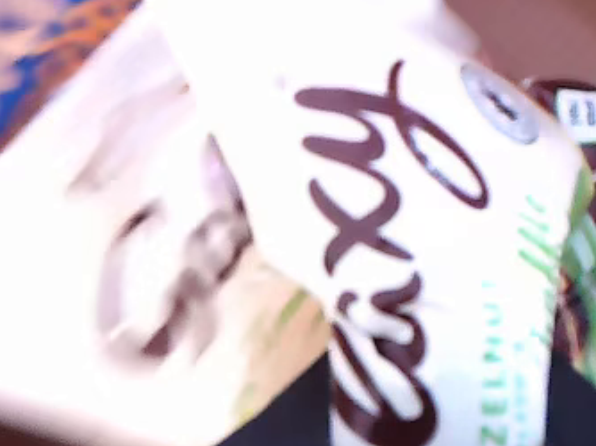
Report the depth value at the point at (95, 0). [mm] 132 millimetres
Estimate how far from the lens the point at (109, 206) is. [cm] 14.3 centimetres
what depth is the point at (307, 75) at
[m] 0.091 metres
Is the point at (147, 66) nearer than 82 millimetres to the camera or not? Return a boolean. false
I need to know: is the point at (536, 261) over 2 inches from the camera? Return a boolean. true
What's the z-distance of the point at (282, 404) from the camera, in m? 0.103 metres
